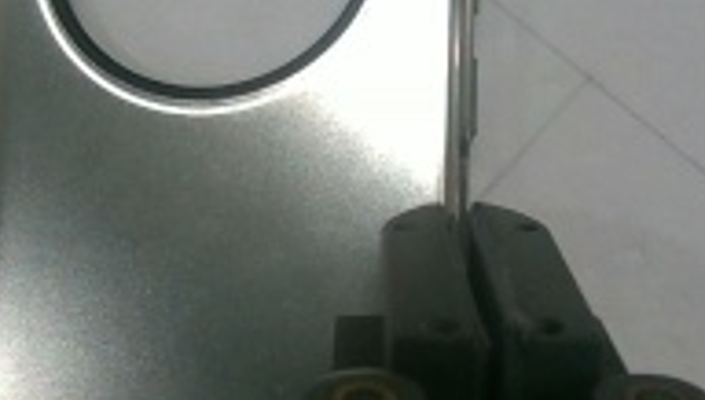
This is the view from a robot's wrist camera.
Find the distance between the plate at x=159, y=251 and pixel x=585, y=376. I need it in centimeters. Answer: Approx. 5.5 centimeters.
Find the distance between pixel x=427, y=23 and pixel x=692, y=67. I need it in centimeters. Answer: Approx. 4.0 centimeters.
Find the distance between pixel x=269, y=299 and pixel x=655, y=244. I need it in centimeters. Answer: Approx. 5.5 centimeters.
